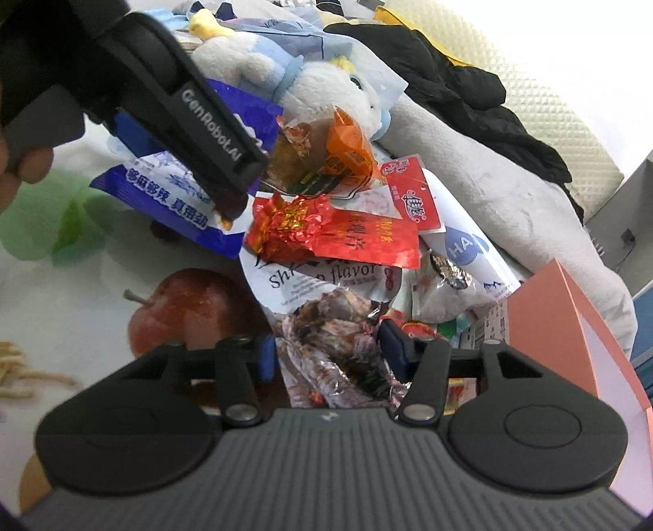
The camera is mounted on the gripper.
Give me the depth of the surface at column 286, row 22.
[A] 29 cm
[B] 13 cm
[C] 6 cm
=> A
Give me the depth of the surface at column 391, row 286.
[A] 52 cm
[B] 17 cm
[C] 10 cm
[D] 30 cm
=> B
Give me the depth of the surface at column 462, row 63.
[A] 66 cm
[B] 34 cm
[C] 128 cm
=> C
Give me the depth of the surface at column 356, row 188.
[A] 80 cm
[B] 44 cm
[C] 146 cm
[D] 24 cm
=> D
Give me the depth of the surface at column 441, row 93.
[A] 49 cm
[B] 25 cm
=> A
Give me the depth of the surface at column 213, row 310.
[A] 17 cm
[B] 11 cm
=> A
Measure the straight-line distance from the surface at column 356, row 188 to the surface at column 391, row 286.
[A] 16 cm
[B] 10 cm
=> B
